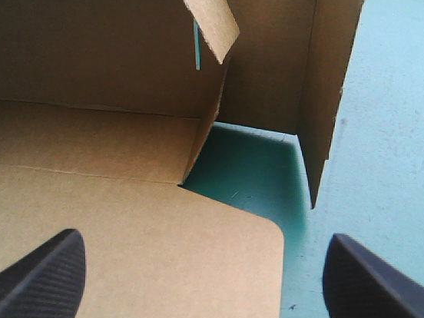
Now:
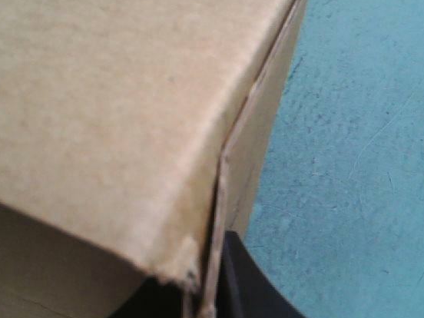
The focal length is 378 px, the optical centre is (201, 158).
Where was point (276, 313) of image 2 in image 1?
on the gripper
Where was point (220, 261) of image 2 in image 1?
on the gripper
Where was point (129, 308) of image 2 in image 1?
on the gripper
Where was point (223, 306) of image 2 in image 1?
on the gripper
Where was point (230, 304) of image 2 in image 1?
on the gripper
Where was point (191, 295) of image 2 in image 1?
on the gripper
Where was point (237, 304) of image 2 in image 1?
on the gripper
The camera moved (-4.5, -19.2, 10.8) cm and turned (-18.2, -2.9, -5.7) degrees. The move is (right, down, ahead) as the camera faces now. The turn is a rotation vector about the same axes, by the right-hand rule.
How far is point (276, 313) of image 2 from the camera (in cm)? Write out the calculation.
In image 1: it moves with the camera, so can't triangulate
Depth ≈ 7.5 cm
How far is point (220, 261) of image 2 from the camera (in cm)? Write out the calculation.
In image 1: it moves with the camera, so can't triangulate
Depth ≈ 9.8 cm
